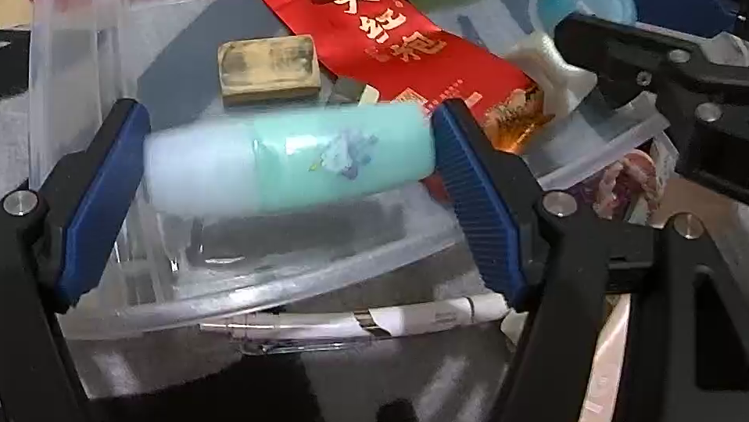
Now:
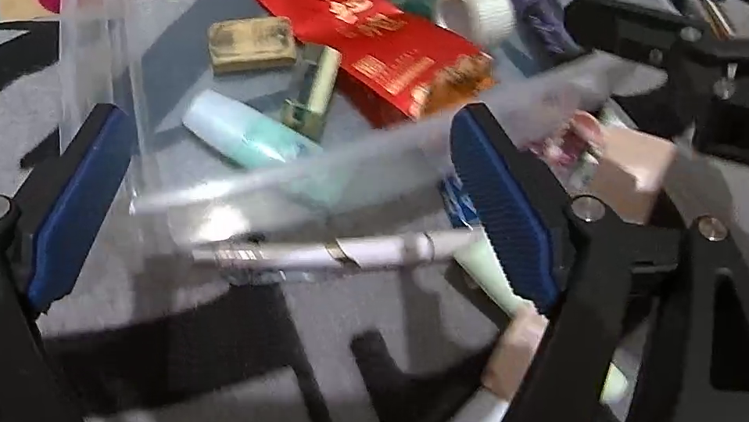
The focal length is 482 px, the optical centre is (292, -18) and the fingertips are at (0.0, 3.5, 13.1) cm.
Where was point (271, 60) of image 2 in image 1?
[292, 90]
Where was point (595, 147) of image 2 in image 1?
[647, 191]
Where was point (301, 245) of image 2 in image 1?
[327, 315]
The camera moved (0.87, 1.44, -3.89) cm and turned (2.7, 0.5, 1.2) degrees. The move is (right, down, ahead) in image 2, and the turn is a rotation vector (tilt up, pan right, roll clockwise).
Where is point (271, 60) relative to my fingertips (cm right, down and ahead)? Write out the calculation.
In image 1: (292, 90)
Lens distortion: small
Corrected for the turn = (292, 90) rotated by (-2.7, -0.5, -1.2) degrees = (290, 114)
Parallax in y = 114 - 60 = 54 px
Pixels from centre = 114 - (-18) = 132 px
Depth = (focal length · move down - pixels from centre · move ahead) / parallax = (482 · 1.44 - 132 · (-3.89)) / 54 = (694.08 - (-513.48)) / 54 = 1207.56 / 54 = 22.4 cm
Right of the camera = (x - centre x) · depth / focal length = (271 - 292) · 22.4 / 482 = -1.0 cm
Down from the camera = (y - centre y) · depth / focal length = (60 - (-18)) · 22.4 / 482 = 3.6 cm
Offset = (right, down, depth) - fingertips = (-1.0, 3.6, 22.4) - (0.0, 3.5, 13.1) = (-1.0, 0.1, 9.3) cm
Would closing now pinch that exact spot? no
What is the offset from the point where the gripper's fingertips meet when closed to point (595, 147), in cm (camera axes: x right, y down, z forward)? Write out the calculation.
In image 1: (647, 191)
Lens distortion: too large to triangulate
Depth ≈ 18.8 cm
Right of the camera ≈ 14.5 cm
Down from the camera ≈ 7.9 cm
Offset = (right, down, depth) - fingertips = (14.5, 7.9, 18.8) - (0.0, 3.5, 13.1) = (14.5, 4.4, 5.7) cm
Would closing now pinch that exact spot? no
